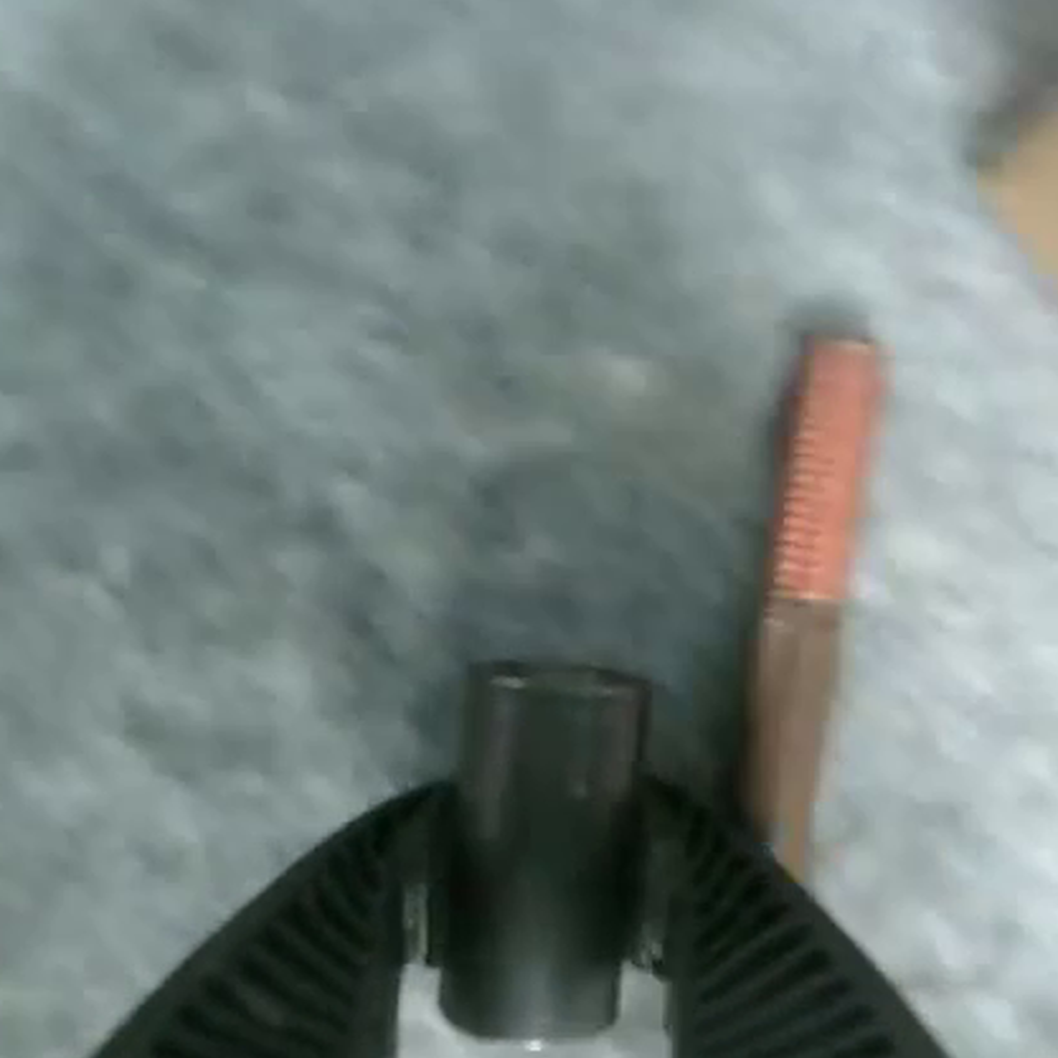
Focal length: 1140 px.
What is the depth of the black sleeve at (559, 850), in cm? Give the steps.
Real span ≈ 2.2 cm
Opposite edges: (419, 857), (647, 847)
Span in the image = √((647 − 419)² + (857 − 847)²) = 228 px
Depth = focal length × real span ÷ span in the image = 1140 × 2.2 ÷ 228 = 11.0 cm
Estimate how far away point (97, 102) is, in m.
0.116
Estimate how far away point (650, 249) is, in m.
0.121
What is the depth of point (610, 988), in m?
0.111
